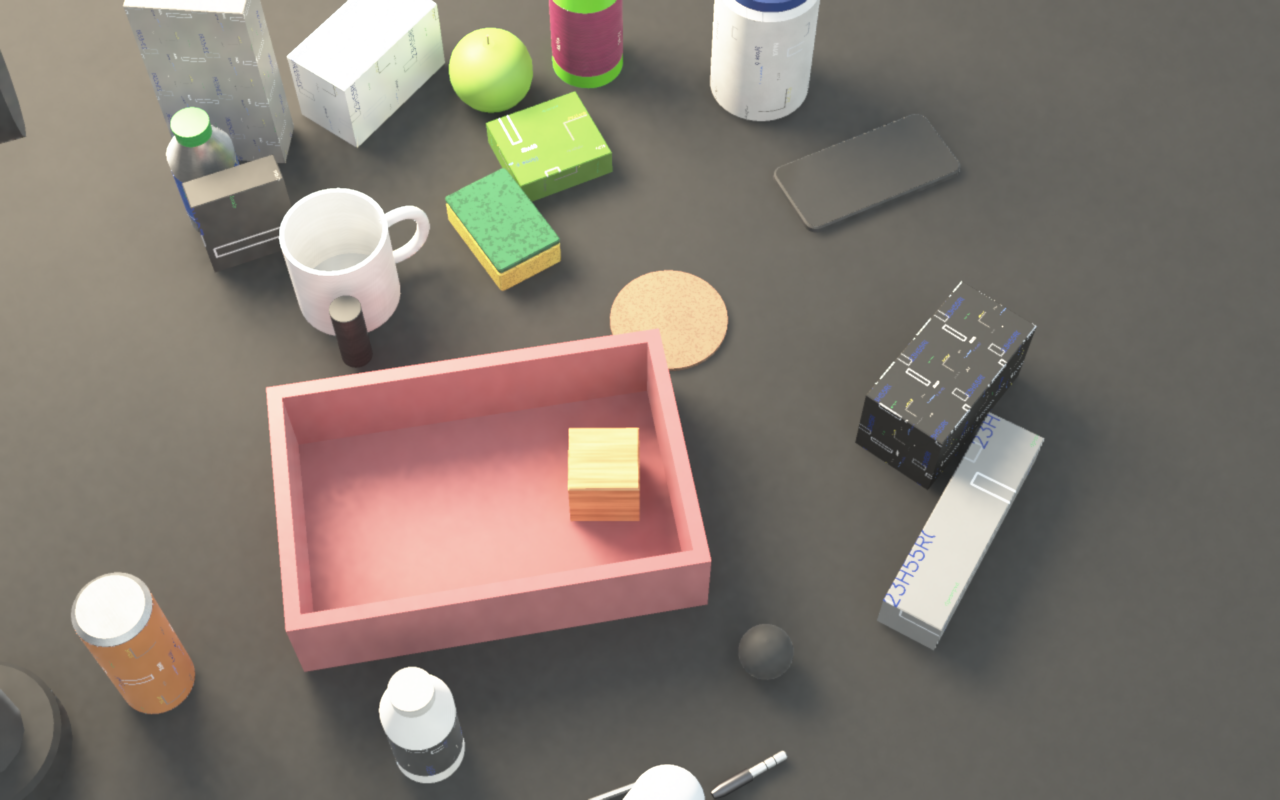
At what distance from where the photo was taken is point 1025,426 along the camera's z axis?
1336 millimetres

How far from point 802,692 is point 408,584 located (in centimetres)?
30.3

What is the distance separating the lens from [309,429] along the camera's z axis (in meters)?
1.31

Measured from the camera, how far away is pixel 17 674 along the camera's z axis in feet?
3.90

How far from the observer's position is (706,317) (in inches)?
54.45

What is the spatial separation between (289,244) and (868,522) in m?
0.51

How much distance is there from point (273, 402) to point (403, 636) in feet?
0.67

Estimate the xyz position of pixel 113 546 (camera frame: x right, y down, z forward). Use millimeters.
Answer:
(-400, 111, 1280)

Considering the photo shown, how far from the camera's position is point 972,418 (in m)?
1.29

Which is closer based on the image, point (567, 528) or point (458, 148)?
point (567, 528)

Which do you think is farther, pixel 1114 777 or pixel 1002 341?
pixel 1002 341

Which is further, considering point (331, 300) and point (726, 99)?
point (726, 99)

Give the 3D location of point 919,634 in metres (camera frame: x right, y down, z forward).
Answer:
(0.204, 0.171, 1.230)

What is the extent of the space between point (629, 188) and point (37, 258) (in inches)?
19.82

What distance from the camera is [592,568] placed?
3.902ft

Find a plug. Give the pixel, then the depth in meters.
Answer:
[745,776], 1.180 meters

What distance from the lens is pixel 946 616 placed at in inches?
47.69

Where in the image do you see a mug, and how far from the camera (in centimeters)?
[343,244], 140.4 centimeters

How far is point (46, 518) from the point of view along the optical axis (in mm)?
1292
